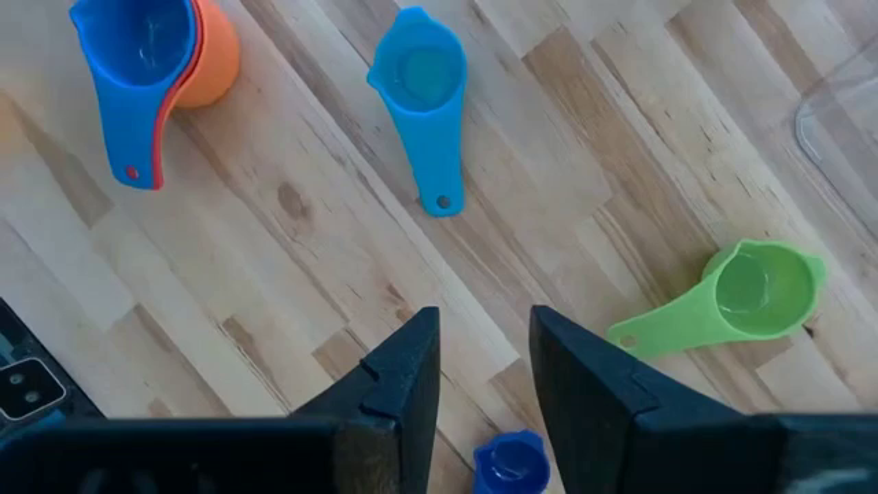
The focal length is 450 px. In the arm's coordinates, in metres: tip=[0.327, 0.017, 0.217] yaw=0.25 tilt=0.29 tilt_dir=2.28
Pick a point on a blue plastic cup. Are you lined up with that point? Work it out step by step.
Blue plastic cup: at (419, 69)
Going straight down, the gripper lands at: (501, 243)
Error right in the image ≈ -0.058 m
Error up in the image ≈ 0.122 m
Image right, in the arm's axes = (cos(yaw), sin(yaw)) = (cos(0.25), sin(0.25)) = (0.969, 0.247)
Image up, in the arm's axes = (-sin(yaw), cos(yaw)) = (-0.247, 0.969)
Move = error right · image right + error up · image up = -0.058 · (0.969, 0.247) + 0.122 · (-0.247, 0.969) = (-0.086, 0.104) m
Target = tip + move = (0.327, 0.017) + (-0.086, 0.104) = (0.241, 0.121) m
Distance to move = √((-0.086)² + 0.104²) = 0.135 m
Lined up (within 0.02 m)? 0.135 ≥ 0.02, so no
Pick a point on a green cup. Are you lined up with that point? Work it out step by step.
Green cup: at (751, 302)
Going straight down, the gripper lands at: (501, 243)
Error right in the image ≈ 0.179 m
Error up in the image ≈ -0.040 m
Image right, in the arm's axes = (cos(yaw), sin(yaw)) = (cos(0.25), sin(0.25)) = (0.969, 0.247)
Image up, in the arm's axes = (-sin(yaw), cos(yaw)) = (-0.247, 0.969)
Move = error right · image right + error up · image up = 0.179 · (0.969, 0.247) + (-0.040) · (-0.247, 0.969) = (0.183, 0.005) m
Target = tip + move = (0.327, 0.017) + (0.183, 0.005) = (0.510, 0.022) m
Distance to move = √(0.183² + 0.005²) = 0.183 m
Lined up (within 0.02 m)? 0.183 ≥ 0.02, so no
